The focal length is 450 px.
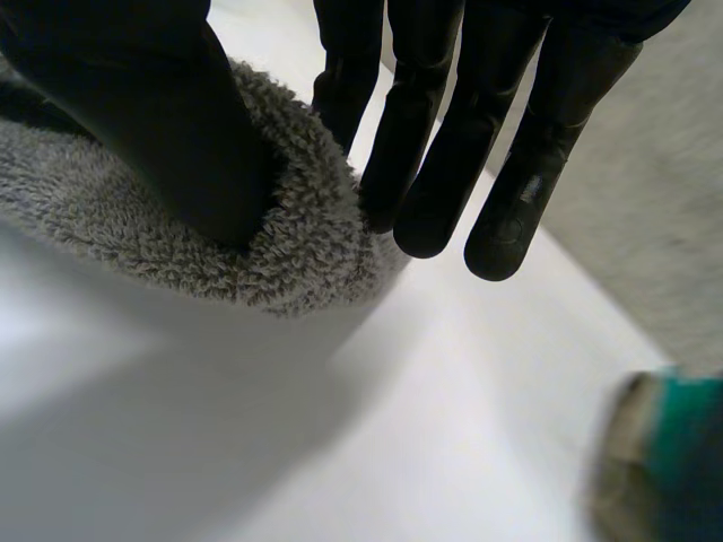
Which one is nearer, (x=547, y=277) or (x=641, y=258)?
(x=547, y=277)

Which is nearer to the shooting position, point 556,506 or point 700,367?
point 556,506

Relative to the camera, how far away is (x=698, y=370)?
560 millimetres

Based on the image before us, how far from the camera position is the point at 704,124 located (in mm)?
516

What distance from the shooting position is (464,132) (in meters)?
0.129

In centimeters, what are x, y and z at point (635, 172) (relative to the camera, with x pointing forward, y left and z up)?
(56.3, -35.5, 12.2)

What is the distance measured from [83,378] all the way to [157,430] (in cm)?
2.8

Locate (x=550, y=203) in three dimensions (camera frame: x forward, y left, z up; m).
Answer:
(0.626, -0.272, 0.090)

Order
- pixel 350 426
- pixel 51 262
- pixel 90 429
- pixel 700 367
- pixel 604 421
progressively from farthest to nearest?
pixel 700 367
pixel 604 421
pixel 350 426
pixel 51 262
pixel 90 429

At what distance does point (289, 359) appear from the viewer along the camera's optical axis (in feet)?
0.617

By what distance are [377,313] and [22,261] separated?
159 millimetres

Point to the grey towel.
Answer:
[113,216]

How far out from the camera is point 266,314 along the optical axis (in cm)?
19.5

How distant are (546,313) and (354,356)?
0.765ft

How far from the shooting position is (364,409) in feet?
0.636

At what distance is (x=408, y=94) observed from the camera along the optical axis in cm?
13.7

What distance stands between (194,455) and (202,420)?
12 millimetres

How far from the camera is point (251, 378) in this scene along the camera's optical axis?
171 mm
